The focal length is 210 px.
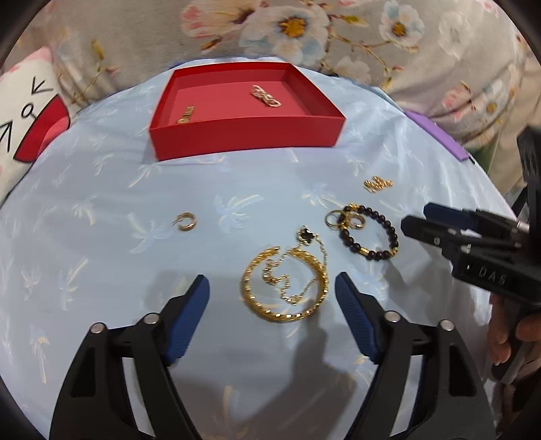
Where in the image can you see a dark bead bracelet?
(372, 233)

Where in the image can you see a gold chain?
(377, 183)

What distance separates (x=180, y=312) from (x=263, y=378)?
0.235ft

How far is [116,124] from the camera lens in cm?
27.0

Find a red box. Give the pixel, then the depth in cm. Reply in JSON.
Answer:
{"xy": [246, 134], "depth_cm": 22.6}

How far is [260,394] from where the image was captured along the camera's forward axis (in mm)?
94

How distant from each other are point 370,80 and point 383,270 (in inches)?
23.75

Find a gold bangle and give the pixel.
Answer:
[318, 274]

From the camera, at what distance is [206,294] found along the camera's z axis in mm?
106

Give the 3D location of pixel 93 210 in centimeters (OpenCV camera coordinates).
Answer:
(-19.1, -1.1, 16.4)

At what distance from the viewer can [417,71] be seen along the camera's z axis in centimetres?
40.2

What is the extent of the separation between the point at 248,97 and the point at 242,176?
20.8 centimetres

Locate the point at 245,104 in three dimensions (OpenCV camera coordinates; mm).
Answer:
(-42, -195, 313)

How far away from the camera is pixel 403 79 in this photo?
43.7 centimetres

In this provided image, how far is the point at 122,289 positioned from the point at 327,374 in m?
0.157

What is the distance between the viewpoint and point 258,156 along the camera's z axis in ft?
0.789

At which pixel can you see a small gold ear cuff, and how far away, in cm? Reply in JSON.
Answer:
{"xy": [185, 222], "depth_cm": 16.9}

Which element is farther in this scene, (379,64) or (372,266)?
(379,64)

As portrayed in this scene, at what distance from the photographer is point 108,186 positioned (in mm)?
187

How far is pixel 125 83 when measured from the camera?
0.343 meters

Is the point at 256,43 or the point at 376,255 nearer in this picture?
the point at 376,255

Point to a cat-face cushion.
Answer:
[24,112]

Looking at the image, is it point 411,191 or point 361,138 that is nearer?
point 411,191
